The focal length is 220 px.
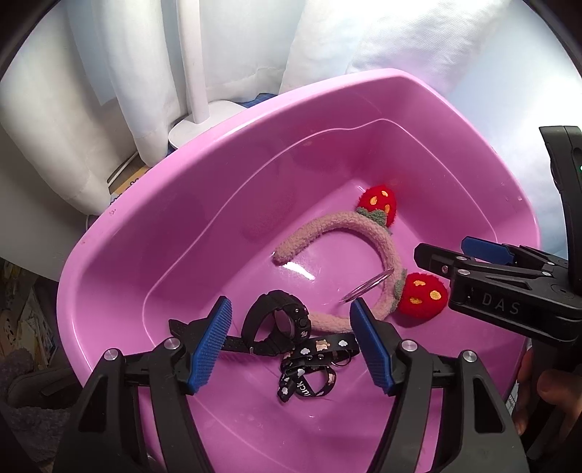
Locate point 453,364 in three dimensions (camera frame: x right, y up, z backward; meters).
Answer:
(0.065, -0.049, -0.063)

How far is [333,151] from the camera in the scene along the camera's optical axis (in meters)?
0.202

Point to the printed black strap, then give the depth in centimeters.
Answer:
(313, 358), 22.0 centimeters

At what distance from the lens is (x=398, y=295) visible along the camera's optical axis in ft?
0.768

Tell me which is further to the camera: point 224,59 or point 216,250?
point 224,59

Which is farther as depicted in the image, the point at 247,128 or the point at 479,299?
the point at 247,128

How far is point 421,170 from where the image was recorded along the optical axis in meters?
0.229

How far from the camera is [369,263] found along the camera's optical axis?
276mm

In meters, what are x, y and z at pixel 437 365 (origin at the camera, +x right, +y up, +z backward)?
(0.056, -0.047, -0.063)

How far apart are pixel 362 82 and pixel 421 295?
0.226 meters

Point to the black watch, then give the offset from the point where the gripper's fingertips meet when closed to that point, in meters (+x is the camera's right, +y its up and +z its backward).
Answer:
(278,322), offset (-0.013, -0.048, -0.093)

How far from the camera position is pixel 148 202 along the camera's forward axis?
84 millimetres

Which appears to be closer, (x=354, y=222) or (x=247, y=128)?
(x=247, y=128)

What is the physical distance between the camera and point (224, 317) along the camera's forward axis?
104 millimetres

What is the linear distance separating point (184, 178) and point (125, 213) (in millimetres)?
33

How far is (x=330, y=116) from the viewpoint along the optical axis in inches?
5.89

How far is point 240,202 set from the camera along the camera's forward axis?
15.1 cm

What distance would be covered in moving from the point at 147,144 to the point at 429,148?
1.204 ft

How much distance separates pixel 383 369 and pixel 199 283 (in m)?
0.162
